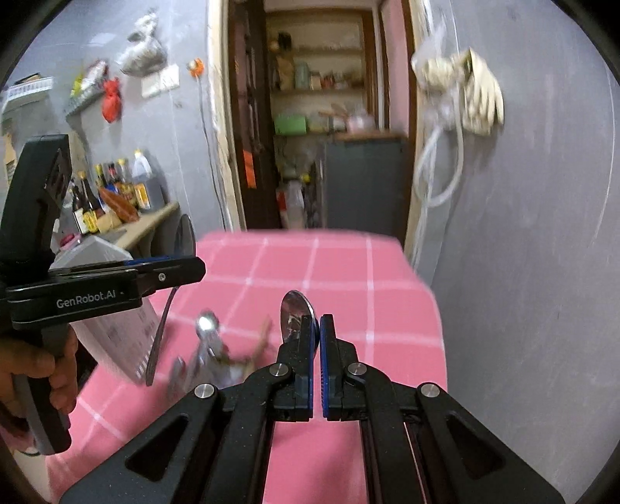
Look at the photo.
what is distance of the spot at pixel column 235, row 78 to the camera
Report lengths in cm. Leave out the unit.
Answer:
67.1
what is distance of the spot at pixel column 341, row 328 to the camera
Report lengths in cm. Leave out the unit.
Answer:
29.0
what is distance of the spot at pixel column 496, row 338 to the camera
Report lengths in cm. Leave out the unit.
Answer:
49.2
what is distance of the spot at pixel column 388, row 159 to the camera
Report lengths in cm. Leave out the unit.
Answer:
108.0
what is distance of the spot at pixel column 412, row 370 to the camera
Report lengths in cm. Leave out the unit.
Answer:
22.7
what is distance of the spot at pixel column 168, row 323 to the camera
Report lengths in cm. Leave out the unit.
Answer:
31.4
